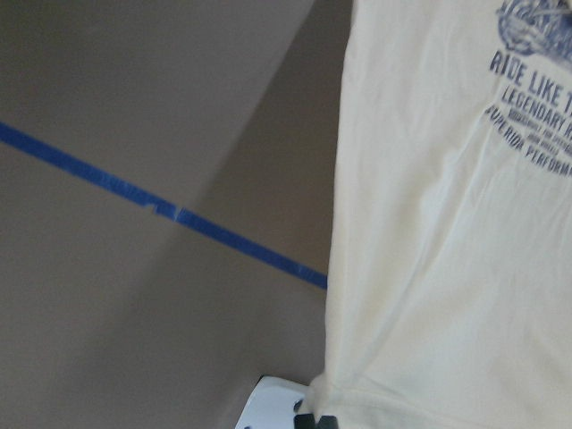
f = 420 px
Q1. camera to the surface at (215, 18) distance pls
Report lengths in centimetres.
A1. around 27 cm

Q2. the surface at (455, 283) further than 57 cm from cam
A2. no

Q3. Compare the surface at (503, 85) with the surface at (24, 316): which one is closer to the camera?
A3. the surface at (24, 316)

Q4. The surface at (240, 204) — depth? Report lengths in centimetres.
A4. around 29 cm

